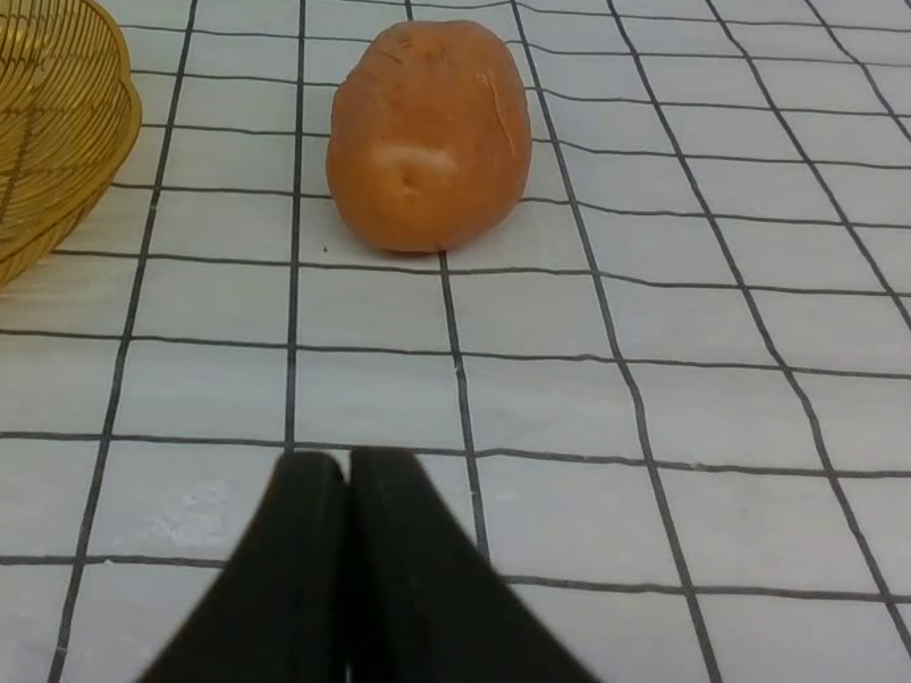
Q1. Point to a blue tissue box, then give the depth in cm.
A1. The camera can't see the blue tissue box from here.

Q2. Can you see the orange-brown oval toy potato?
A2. yes

